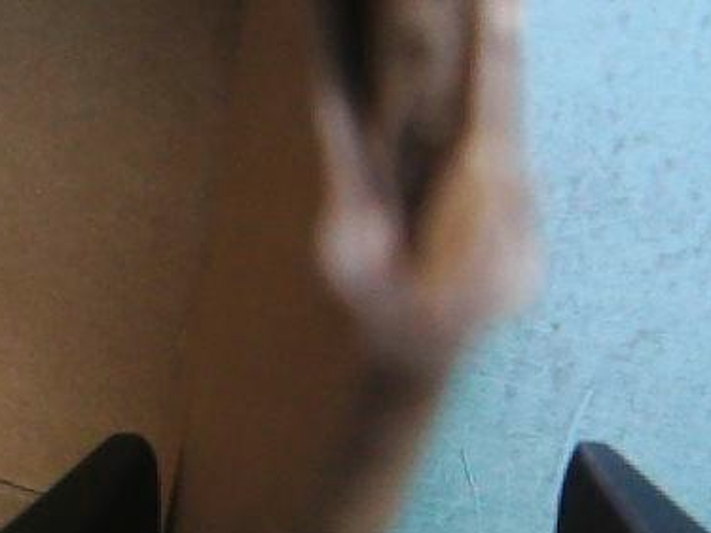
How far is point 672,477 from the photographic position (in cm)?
23.8

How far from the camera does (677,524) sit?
3.83 inches

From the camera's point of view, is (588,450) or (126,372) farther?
(126,372)

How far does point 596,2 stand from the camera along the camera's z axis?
22.8 cm

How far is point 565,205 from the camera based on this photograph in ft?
0.76

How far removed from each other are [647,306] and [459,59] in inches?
3.03

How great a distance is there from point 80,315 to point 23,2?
7.4cm

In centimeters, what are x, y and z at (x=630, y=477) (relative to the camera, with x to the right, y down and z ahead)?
(3.2, 2.4, 10.9)

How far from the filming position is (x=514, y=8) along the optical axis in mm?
227

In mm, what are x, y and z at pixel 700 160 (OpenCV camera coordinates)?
(85, -26, 233)

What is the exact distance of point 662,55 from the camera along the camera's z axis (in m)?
0.23

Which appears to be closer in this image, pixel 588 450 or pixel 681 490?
pixel 588 450

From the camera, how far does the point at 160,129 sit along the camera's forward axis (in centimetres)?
22.3

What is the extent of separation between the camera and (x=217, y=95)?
22.3 cm

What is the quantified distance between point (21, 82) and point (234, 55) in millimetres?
50

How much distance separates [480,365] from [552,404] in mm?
21

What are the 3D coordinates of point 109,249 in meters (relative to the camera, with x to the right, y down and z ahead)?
(-0.059, -0.004, 0.224)

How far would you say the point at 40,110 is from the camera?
0.724 ft

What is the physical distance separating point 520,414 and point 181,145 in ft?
0.35

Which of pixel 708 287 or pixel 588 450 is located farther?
pixel 708 287

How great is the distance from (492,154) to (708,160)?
0.176 feet
